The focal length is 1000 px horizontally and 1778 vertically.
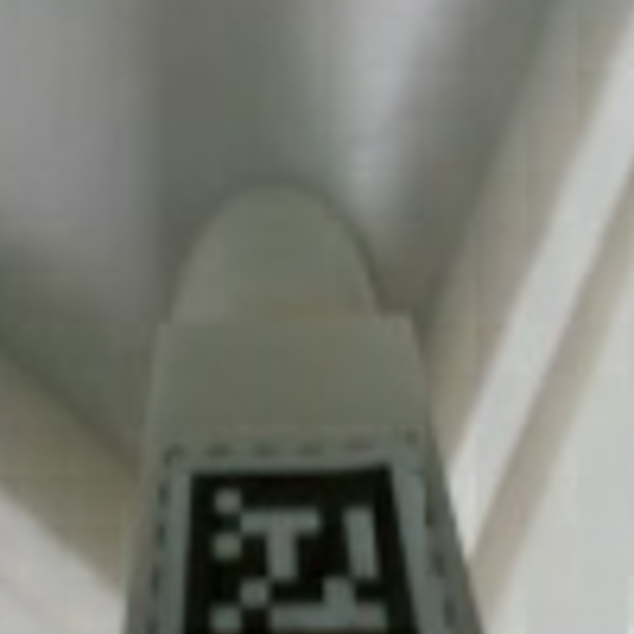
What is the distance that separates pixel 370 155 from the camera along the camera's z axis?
6.16 inches

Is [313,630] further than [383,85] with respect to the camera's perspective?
No

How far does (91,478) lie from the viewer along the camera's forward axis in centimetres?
15.0

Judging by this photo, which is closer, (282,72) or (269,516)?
(269,516)

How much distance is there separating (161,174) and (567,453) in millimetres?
64

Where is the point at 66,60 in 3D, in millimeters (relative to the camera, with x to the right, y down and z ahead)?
(-38, -22, 149)

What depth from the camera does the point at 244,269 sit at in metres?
0.14

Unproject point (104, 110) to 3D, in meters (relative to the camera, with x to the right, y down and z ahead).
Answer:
(-0.032, -0.018, 0.151)

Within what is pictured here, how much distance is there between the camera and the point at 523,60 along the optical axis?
0.513 feet

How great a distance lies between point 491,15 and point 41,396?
0.08 meters

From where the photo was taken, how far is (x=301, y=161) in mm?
155

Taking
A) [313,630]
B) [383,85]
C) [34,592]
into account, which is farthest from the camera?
[383,85]

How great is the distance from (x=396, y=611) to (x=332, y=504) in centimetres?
1.0

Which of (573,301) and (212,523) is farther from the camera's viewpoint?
(573,301)

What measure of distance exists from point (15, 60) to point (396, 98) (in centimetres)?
5.8

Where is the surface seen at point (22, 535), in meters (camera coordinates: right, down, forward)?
(-0.040, 0.017, 0.133)

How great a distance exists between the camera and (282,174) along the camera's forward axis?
0.510 feet

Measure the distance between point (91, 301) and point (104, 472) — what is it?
0.01 meters

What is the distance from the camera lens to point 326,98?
0.15m

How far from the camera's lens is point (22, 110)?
0.15 metres

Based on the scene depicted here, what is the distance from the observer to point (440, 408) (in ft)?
0.49

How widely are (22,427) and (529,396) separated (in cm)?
7.3

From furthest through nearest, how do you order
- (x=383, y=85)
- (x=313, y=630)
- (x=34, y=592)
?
(x=383, y=85) > (x=34, y=592) > (x=313, y=630)
